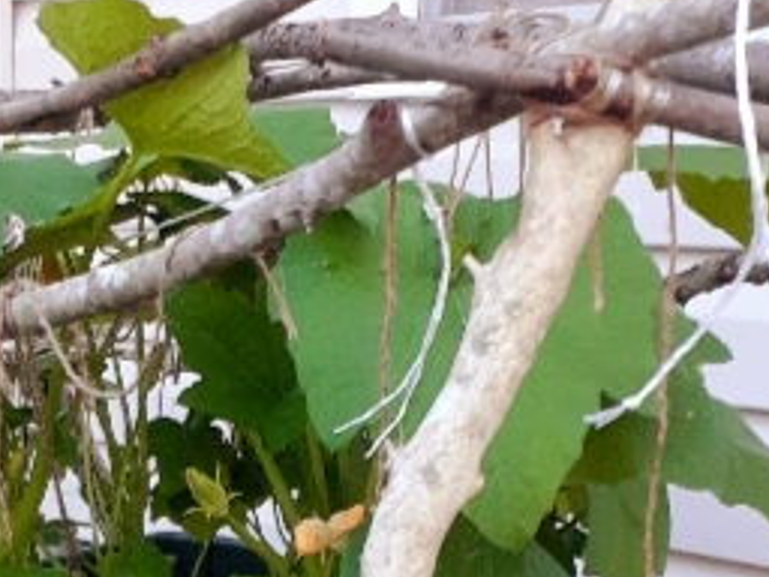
Prompt: From this vantage point, how far off is the large green leaf near [572, 383] (m)? Return JSON.
Response: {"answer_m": 1.37}

